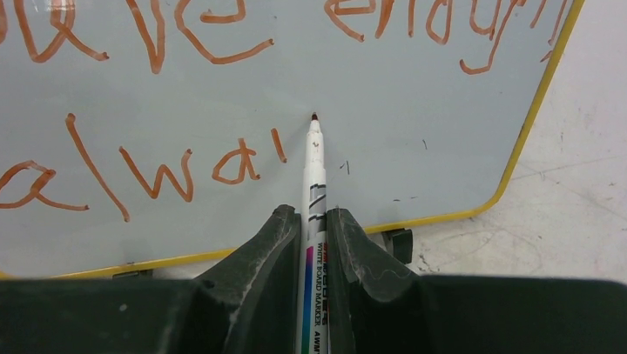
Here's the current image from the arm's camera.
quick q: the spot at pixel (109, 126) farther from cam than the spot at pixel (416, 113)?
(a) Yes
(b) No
b
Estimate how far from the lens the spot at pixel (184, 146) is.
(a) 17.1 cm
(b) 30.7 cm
a
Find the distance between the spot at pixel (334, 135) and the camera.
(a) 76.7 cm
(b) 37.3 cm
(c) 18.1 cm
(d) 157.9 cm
c
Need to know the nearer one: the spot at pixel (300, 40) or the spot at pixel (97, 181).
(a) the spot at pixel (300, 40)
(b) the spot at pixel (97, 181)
a
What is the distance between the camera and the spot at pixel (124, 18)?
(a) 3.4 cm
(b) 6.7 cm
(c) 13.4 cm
c
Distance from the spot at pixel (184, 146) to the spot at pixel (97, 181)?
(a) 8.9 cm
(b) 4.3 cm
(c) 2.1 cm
b
